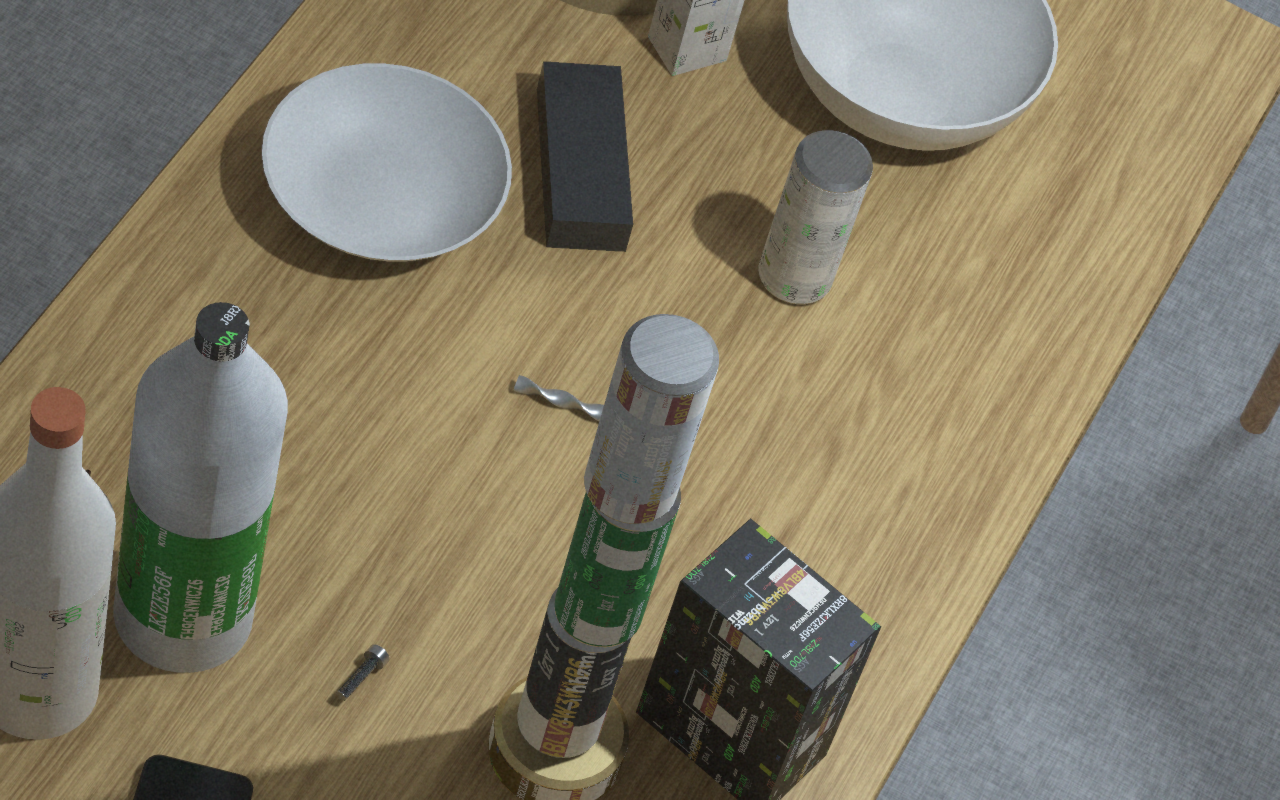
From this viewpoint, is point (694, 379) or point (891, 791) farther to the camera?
point (891, 791)

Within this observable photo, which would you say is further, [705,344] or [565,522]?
[565,522]

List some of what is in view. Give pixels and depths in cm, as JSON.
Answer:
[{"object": "bowl", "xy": [386, 162], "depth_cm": 255.3}, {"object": "bottle", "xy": [199, 496], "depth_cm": 213.5}]

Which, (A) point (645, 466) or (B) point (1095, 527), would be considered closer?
(A) point (645, 466)

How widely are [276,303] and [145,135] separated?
1.053 m

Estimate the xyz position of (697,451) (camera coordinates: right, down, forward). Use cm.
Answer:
(3.9, 3.5, 246.2)

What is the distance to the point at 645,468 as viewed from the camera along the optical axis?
2.001 m

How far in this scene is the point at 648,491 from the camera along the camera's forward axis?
2.020 meters

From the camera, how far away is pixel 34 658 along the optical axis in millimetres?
2174

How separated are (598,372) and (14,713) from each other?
48.3 cm

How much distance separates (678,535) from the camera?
2.420 metres

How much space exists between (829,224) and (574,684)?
1.424 ft

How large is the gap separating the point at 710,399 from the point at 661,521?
0.438m

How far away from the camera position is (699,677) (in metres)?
2.258

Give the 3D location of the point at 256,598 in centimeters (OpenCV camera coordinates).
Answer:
(-24.0, 12.4, 229.5)

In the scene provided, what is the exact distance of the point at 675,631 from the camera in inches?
88.42

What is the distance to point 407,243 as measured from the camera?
251.3 cm

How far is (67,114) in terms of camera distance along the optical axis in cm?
348.2
